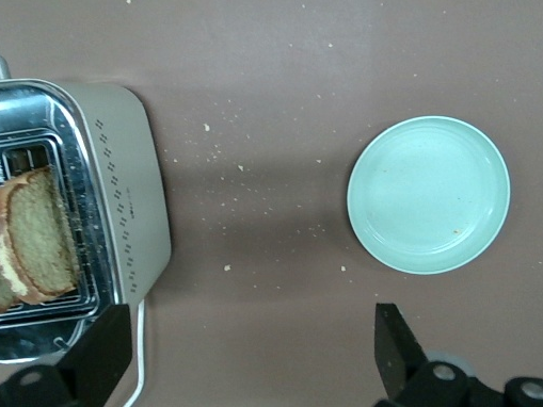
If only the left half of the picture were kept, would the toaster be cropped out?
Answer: no
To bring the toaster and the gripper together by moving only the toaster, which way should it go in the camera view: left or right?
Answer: right
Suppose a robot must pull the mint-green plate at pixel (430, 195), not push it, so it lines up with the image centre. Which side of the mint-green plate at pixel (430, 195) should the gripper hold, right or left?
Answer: left
